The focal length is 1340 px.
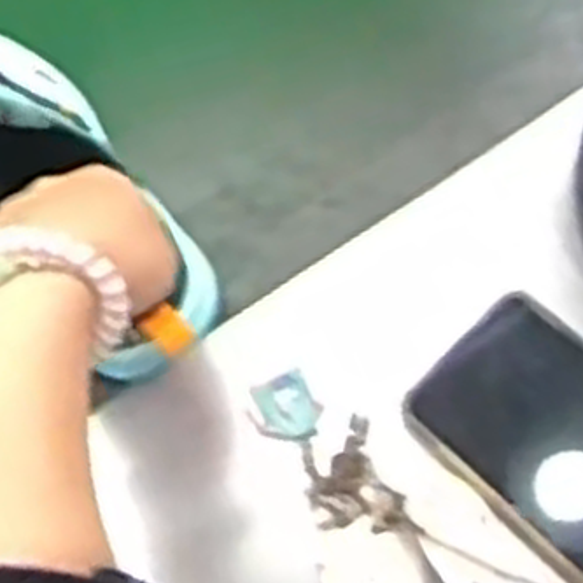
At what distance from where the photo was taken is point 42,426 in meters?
0.41

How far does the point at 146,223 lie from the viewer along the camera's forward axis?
1.620 feet

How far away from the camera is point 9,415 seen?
15.99 inches

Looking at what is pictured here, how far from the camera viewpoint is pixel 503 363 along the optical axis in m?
0.55

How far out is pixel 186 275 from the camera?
597 mm

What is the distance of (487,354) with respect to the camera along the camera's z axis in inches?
21.57

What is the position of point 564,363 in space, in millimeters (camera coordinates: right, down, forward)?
(112, 29, 542)

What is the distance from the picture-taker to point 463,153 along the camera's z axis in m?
0.61

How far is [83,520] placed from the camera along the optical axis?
41.0 centimetres

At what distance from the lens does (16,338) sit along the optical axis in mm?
418

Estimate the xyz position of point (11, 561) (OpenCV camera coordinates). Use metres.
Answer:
(-0.079, 0.076, 0.384)

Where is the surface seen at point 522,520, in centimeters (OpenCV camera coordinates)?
(9.1, 9.1, 52.3)
